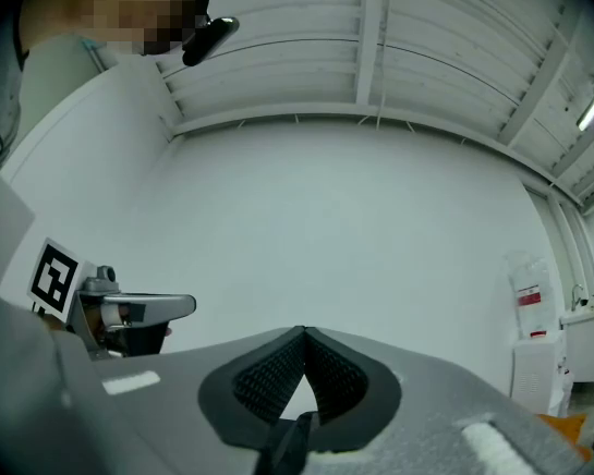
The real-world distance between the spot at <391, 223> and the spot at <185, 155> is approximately 182 centimetres.
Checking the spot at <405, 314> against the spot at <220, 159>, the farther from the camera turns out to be the spot at <220, 159>.
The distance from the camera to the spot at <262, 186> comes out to 101 centimetres.
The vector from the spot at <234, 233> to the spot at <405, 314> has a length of 92 centimetres.
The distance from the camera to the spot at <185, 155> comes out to 136 centimetres.
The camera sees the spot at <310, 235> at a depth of 82 centimetres.
